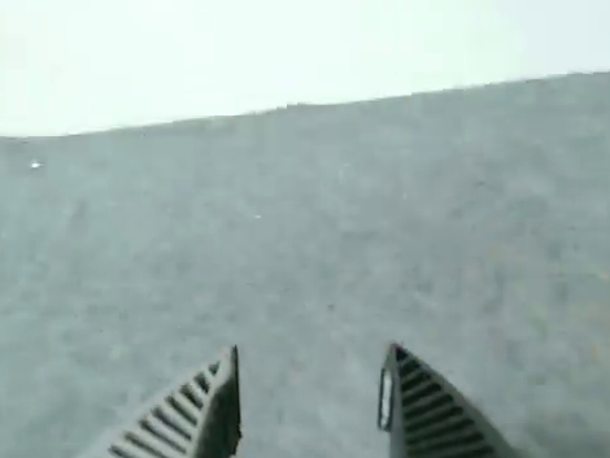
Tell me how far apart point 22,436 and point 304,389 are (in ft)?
0.510

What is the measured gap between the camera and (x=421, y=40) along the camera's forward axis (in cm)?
52.2

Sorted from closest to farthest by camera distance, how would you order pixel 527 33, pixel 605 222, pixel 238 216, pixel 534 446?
pixel 534 446, pixel 605 222, pixel 238 216, pixel 527 33

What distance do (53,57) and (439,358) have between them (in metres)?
0.446

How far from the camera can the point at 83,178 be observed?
0.488 metres

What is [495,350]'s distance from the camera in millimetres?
311

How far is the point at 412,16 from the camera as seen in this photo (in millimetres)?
509

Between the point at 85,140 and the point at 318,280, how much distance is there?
0.285 meters

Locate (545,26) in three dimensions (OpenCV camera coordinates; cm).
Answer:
(20.0, -16.8, 50.8)

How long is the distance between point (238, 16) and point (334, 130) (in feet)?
0.438

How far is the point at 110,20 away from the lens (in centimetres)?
52.1

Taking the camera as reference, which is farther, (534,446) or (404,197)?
(404,197)

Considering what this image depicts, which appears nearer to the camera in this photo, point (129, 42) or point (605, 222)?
point (605, 222)

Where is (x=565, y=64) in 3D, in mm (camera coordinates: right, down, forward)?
(225, -142, 528)

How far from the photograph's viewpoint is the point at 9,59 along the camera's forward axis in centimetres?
55.0

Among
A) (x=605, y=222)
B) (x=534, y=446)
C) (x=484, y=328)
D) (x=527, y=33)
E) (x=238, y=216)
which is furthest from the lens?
(x=527, y=33)

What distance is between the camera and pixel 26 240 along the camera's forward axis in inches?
17.26

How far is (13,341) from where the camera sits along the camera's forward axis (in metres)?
0.366

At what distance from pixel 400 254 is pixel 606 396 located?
138mm

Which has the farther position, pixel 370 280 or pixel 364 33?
pixel 364 33

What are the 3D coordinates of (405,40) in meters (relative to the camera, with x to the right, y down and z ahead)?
(0.086, -0.162, 0.522)

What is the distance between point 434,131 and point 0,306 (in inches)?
13.36

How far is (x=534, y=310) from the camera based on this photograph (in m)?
0.328
